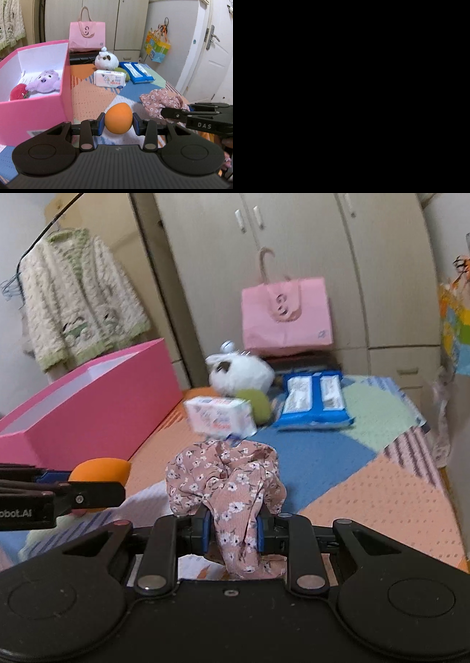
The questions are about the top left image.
Edge to edge, how wide is the orange egg-shaped sponge at (118, 118)?
a: 0.051 m
b: 0.035 m
b

